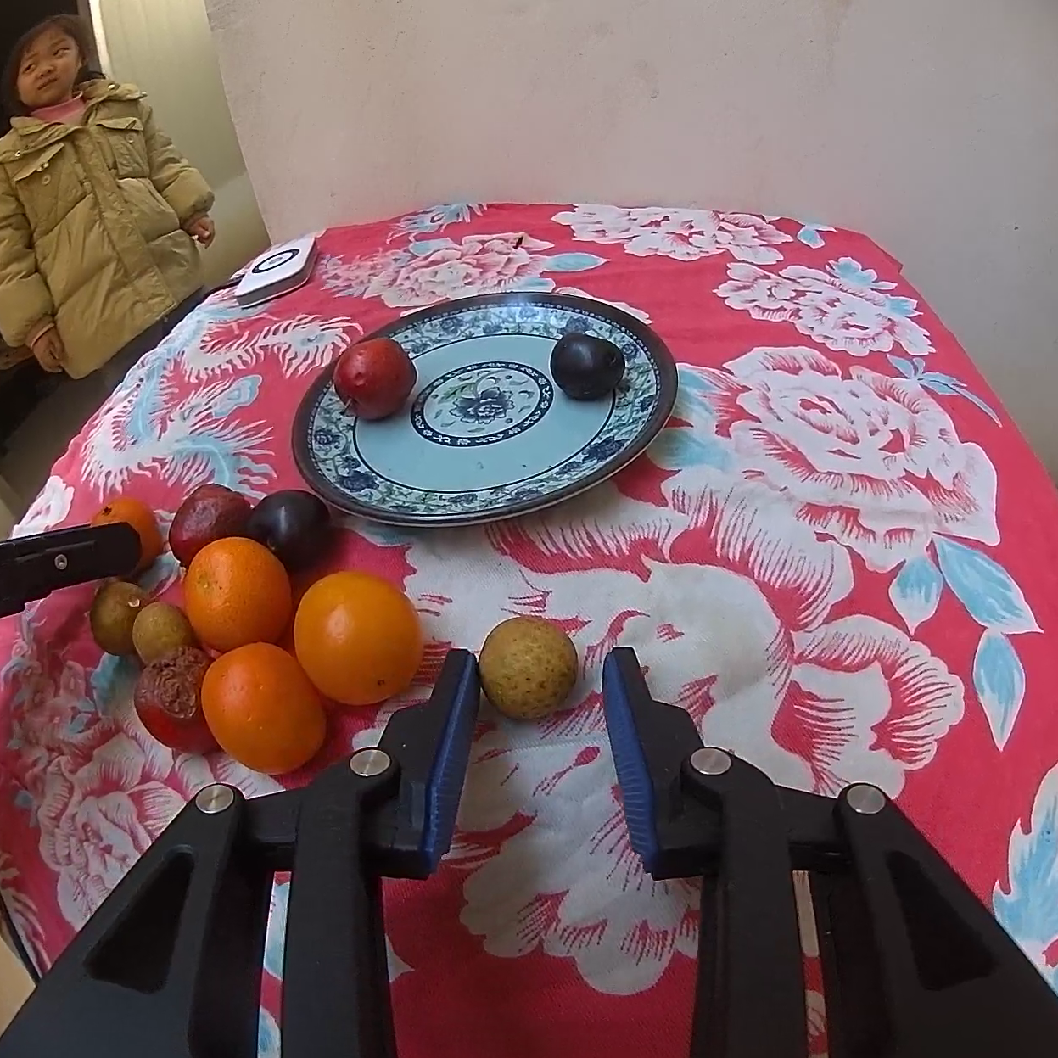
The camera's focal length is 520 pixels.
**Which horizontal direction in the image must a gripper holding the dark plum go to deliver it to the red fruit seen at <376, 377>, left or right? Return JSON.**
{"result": "left"}

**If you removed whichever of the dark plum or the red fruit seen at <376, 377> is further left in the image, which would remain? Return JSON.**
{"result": "the dark plum"}

